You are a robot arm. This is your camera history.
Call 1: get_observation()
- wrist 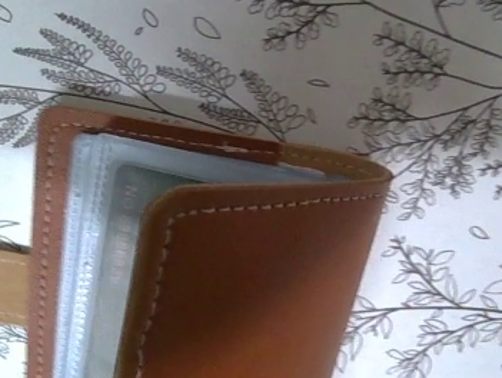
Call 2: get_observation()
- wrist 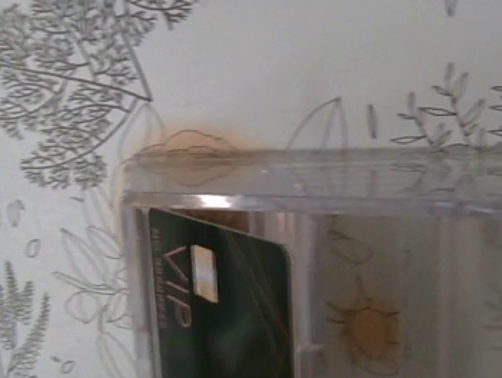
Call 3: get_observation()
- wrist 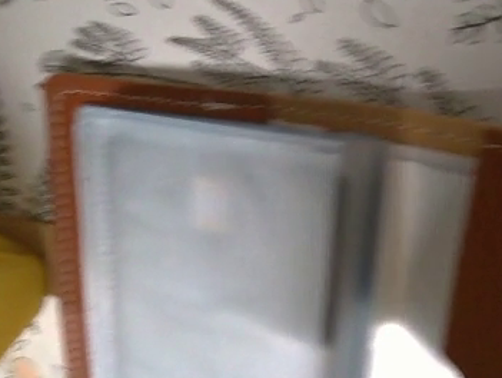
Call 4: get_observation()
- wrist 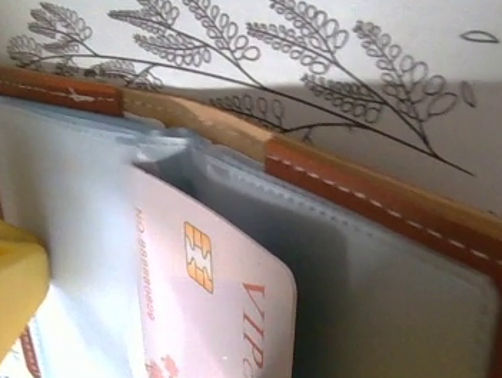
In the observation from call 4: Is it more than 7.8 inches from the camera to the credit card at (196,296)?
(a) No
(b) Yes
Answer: a
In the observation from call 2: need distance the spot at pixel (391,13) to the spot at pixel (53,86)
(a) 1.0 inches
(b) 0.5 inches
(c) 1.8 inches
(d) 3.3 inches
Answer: d
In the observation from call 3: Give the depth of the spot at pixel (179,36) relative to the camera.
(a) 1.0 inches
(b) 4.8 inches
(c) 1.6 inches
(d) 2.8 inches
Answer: b
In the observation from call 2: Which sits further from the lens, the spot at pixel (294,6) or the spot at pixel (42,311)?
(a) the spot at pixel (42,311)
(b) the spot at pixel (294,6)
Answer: a
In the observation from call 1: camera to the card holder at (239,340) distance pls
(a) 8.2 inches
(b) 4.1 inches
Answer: b
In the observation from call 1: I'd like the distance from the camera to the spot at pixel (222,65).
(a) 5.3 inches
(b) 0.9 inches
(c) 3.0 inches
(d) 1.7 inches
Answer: a
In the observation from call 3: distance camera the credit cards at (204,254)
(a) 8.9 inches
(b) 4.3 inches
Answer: b
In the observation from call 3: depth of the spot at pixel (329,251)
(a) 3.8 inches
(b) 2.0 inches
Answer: a
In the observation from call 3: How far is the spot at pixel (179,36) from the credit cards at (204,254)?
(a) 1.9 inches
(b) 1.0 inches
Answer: a
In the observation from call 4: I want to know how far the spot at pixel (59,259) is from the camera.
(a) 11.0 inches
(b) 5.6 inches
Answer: b
